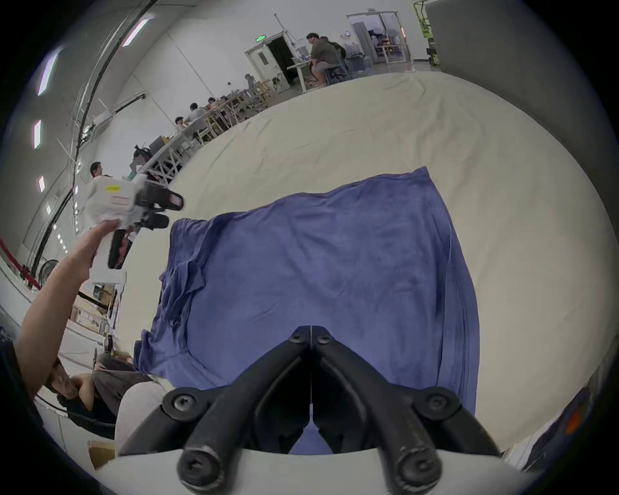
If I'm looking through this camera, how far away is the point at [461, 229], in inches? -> The point at [461, 229] sits about 6.6 in away.
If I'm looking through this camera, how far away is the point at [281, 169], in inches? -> The point at [281, 169] sits about 15.2 in away.
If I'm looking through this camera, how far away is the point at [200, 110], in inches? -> The point at [200, 110] sits about 125.5 in away.
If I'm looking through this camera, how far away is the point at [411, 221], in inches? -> The point at [411, 221] sits about 7.9 in away.
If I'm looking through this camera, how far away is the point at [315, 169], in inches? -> The point at [315, 169] sits about 13.2 in away.
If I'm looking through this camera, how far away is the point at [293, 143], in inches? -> The point at [293, 143] sits about 17.5 in away.
